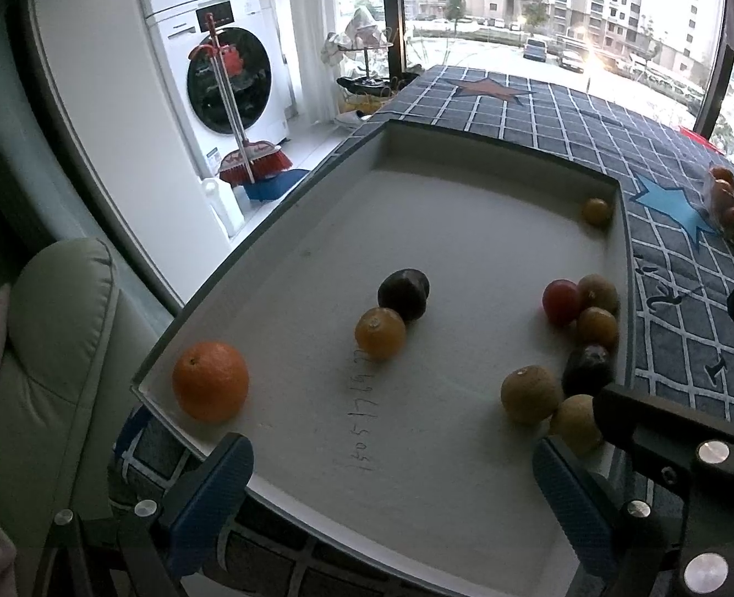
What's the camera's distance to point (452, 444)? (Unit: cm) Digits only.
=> 13.3
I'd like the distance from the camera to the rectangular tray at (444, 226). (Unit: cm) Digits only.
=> 22.3
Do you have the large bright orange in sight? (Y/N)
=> Y
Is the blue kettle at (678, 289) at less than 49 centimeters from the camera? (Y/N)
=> not in the image
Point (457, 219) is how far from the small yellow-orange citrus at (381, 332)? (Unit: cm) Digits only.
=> 12.1
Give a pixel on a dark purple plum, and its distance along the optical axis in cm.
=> (403, 294), 16.1 centimeters
